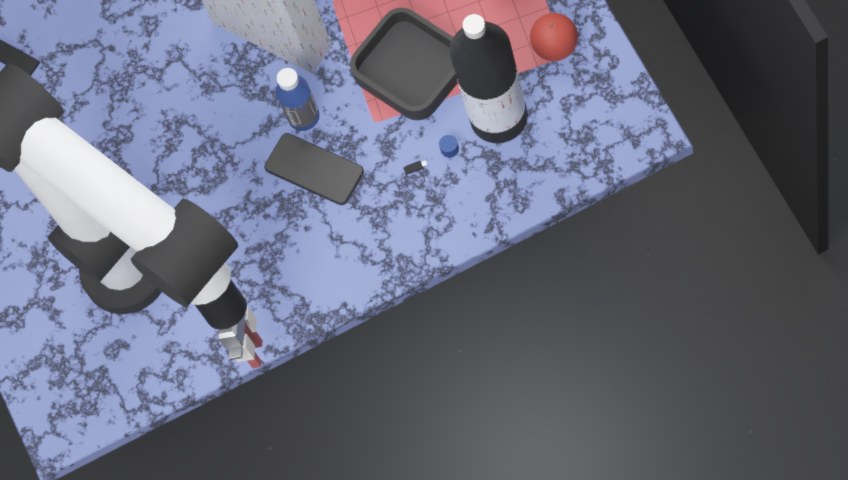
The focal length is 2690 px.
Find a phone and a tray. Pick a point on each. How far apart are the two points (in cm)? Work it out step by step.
Phone: at (314, 169), depth ≈ 403.8 cm
Tray: at (406, 64), depth ≈ 408.7 cm
Gap in the image plane ≈ 21.2 cm
Depth gap = 408.7 − 403.8 = 4.9 cm
Total distance = √(gap in the image plane² + depth gap²) = √(21.2² + 4.9²) = 21.8 cm
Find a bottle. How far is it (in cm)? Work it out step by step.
Position in the image: (296, 100)
Edges: (281, 106), (311, 92)
Size in pixels = √((311 − 281)² + (106 − 92)²) = 33 px
Actual size ≈ 4.9 cm
Distance from the camera = focal length × actual size ÷ size in pixels = 2690 × 4.9 ÷ 33 = 399.4 cm
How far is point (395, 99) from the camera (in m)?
4.033
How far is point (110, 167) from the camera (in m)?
3.565
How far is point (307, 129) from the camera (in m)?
4.071
